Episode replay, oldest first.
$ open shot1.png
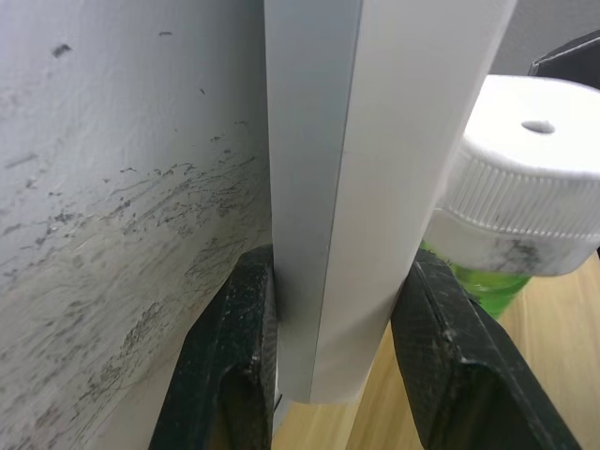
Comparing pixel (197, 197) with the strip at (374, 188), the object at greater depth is pixel (197, 197).
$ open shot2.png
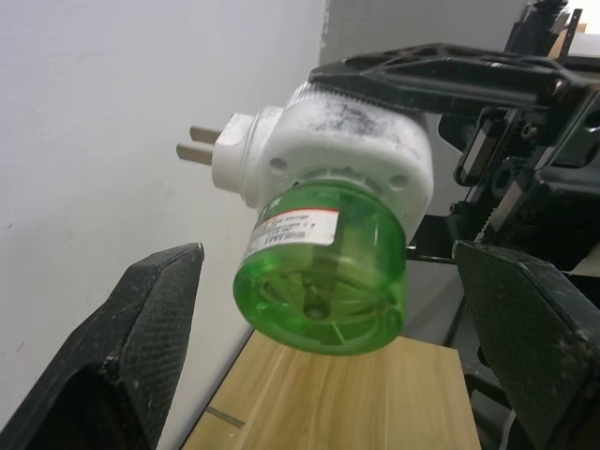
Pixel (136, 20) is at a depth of 24.1 cm.
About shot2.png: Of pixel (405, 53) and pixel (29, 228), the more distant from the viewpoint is pixel (29, 228).
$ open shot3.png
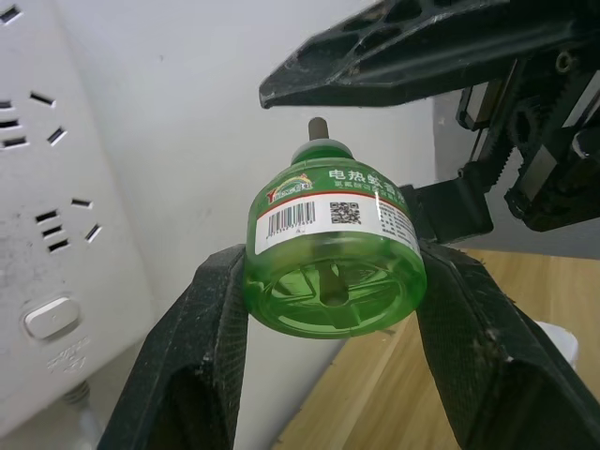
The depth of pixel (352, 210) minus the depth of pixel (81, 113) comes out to -6.3 cm.
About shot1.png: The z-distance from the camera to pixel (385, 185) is 6.1 cm.
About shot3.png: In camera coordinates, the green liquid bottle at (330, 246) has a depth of 7.2 cm.
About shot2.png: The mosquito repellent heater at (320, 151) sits 9.1 cm from the camera.
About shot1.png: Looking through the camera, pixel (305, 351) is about 9.3 cm away.
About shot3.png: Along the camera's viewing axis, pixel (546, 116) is 9.6 cm out.
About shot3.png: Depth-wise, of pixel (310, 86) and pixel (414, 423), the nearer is pixel (310, 86).
